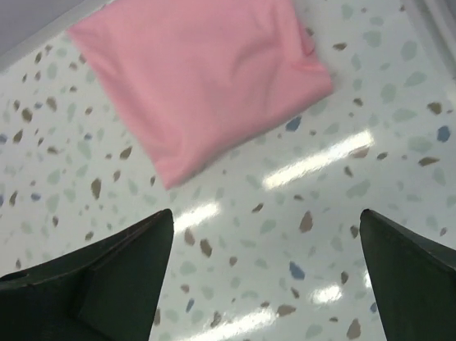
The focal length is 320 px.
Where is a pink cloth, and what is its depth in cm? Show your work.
Position in the image: (202, 61)
Opposite edges: (117, 109), (291, 6)
Size in pixels = √((291 - 117)² + (109 - 6)²) = 202 px
Actual size ≈ 20.6 cm
Depth = focal length × actual size / size in pixels = 320 × 20.6 / 202 = 32.6 cm
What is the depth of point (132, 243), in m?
0.106
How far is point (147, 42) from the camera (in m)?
0.332
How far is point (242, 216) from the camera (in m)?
0.351
